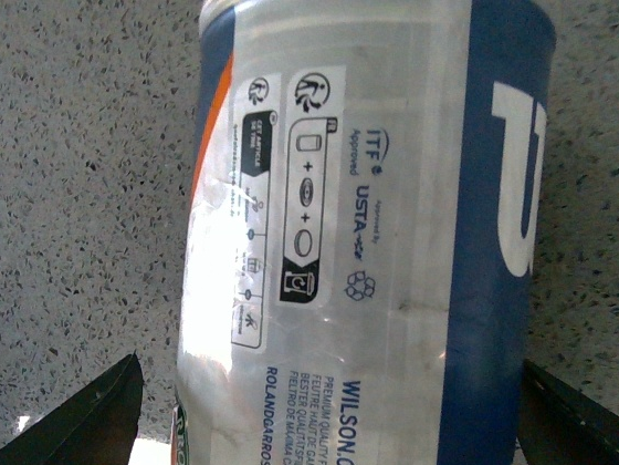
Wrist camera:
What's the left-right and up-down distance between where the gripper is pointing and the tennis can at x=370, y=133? Right: 0.006 m, up: 0.054 m
